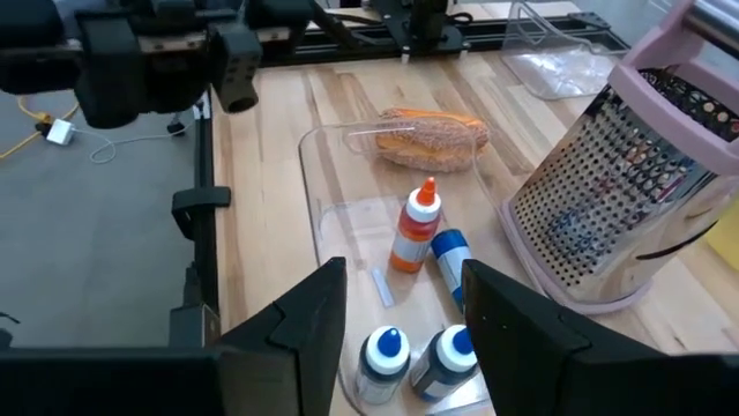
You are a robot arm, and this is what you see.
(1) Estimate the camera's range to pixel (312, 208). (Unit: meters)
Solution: That's 0.426 meters.
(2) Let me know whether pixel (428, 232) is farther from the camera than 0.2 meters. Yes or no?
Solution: Yes
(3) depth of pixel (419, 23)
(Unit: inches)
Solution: Close to 24.2 inches.
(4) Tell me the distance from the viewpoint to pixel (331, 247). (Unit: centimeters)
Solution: Close to 39.5 centimeters.
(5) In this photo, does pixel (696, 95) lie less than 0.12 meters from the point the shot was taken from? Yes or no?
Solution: No
